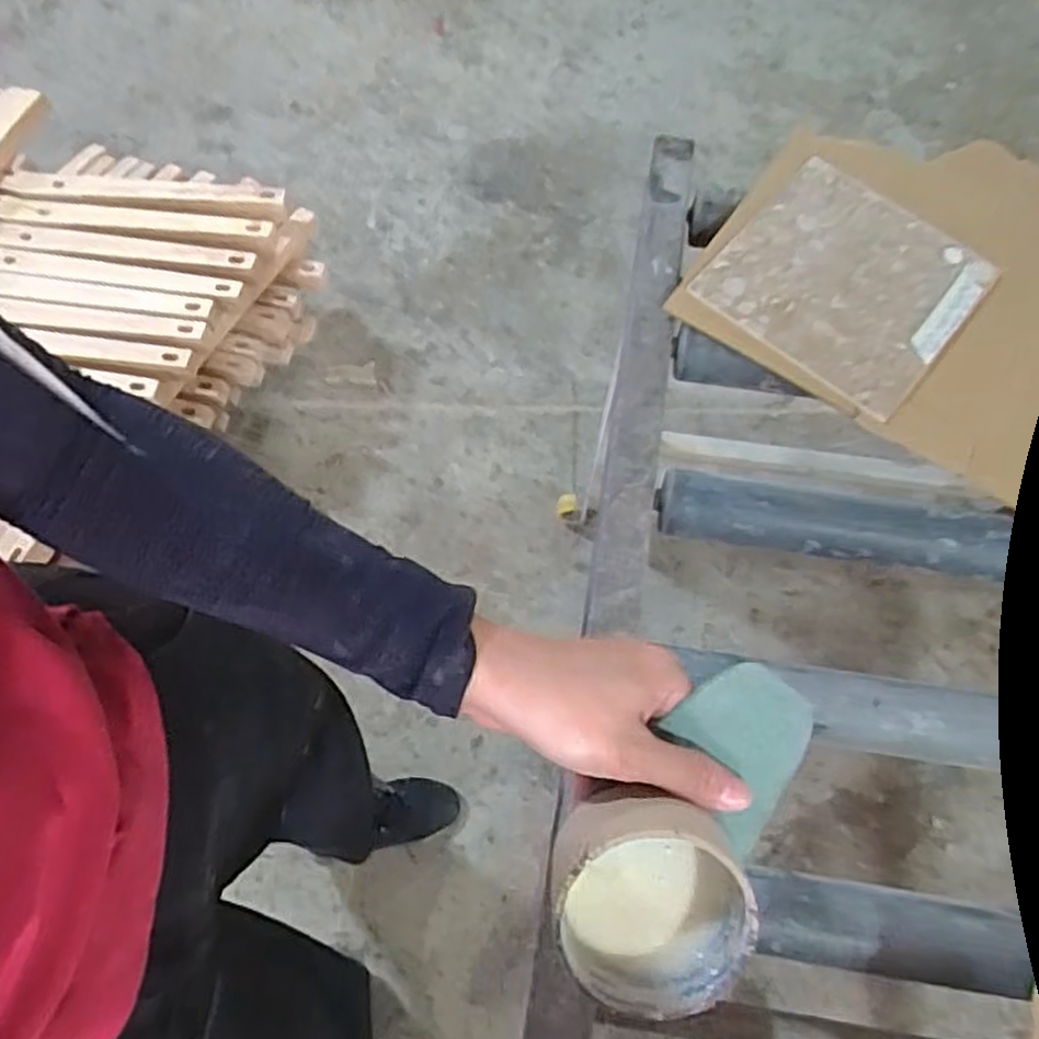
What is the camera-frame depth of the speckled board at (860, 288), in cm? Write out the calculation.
Edges: (744, 224), (938, 356)
True size across the line of sight ≈ 20.0 cm
Size in the image = √((938 − 744)² + (356 − 224)²) = 235 px
Focal length ≈ 780 px
Depth = focal length × true size / size in the image = 780 × 20.0 / 235 = 66.4 cm
